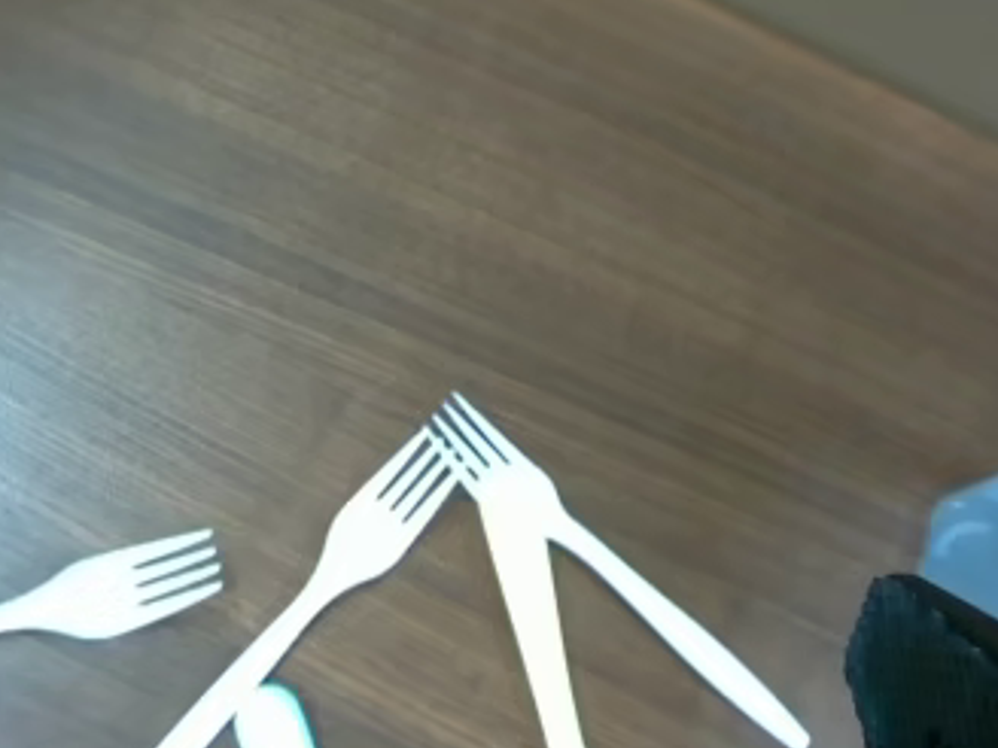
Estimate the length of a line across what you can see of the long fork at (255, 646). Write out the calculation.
Physical size ≈ 13.9 cm
Edge pixels: (156, 746), (440, 462)
Size in the image = sqrt((440 - 156)^2 + (746 - 462)^2) = 402 px
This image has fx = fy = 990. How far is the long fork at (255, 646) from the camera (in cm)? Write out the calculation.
Distance from the camera = focal length * physical size / size in the image = 990 * 13.9 / 402 = 34.2 cm
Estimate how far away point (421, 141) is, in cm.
45.0
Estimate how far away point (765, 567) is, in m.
0.386
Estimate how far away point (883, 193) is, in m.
0.480
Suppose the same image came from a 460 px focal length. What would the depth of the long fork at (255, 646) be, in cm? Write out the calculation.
Distance from the camera = focal length * physical size / size in the image = 460 * 13.9 / 402 = 15.9 cm
